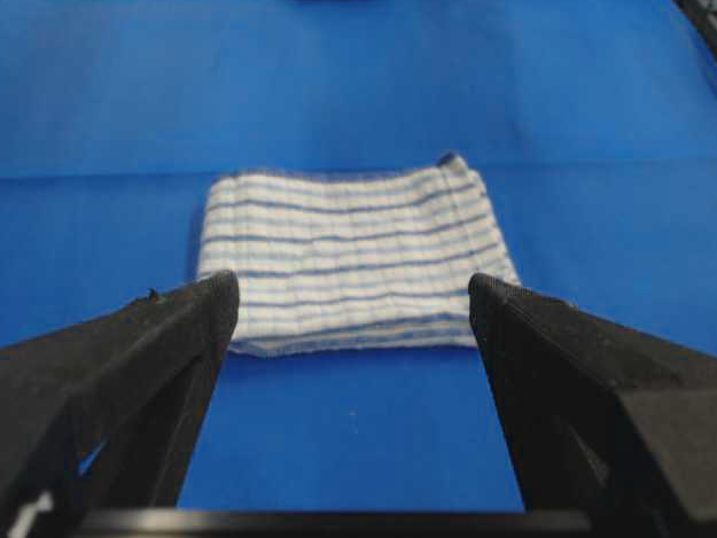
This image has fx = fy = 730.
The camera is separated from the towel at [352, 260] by four hundred forty-one millimetres.
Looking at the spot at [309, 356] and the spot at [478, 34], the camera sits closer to the spot at [309, 356].
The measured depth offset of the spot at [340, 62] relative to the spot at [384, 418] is two hundred forty millimetres.
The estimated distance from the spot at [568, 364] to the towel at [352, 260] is three hundred thirty-eight millimetres.
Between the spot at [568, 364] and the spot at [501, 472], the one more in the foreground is the spot at [568, 364].
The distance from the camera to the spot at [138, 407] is one hundred eleven millimetres.
